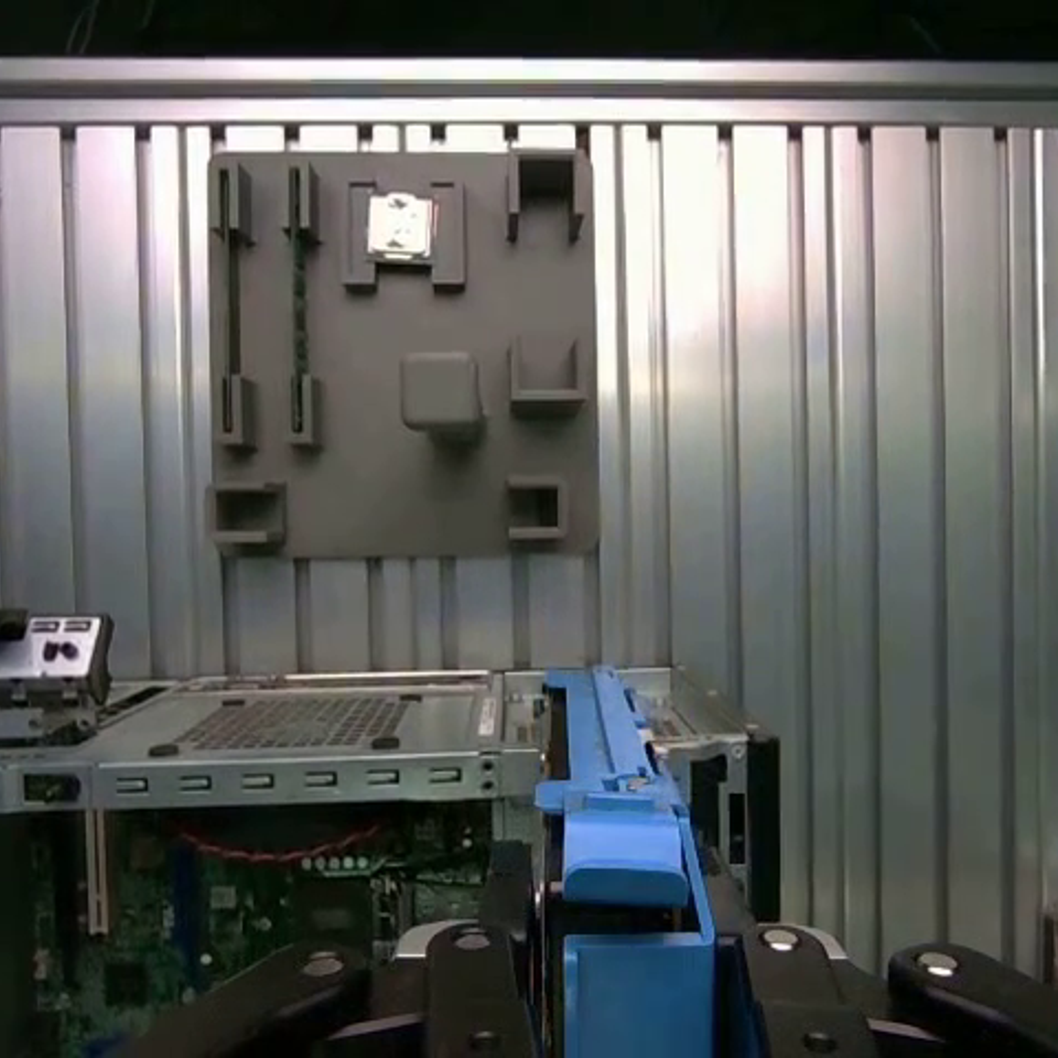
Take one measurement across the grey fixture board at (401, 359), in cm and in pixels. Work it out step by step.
Physical size ≈ 21.3 cm
Opposite edges: (400, 154), (403, 553)
Size in pixels = √((403 − 400)² + (553 − 154)²) = 399 px
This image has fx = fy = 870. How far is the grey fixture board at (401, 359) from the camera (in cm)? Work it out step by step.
Depth = focal length × physical size ÷ size in pixels = 870 × 21.3 ÷ 399 = 46.4 cm
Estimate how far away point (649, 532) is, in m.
0.483
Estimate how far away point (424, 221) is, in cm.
45.6
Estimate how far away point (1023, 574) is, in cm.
49.5
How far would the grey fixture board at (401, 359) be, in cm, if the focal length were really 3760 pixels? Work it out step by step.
Depth = focal length × physical size ÷ size in pixels = 3760 × 21.3 ÷ 399 = 200.7 cm
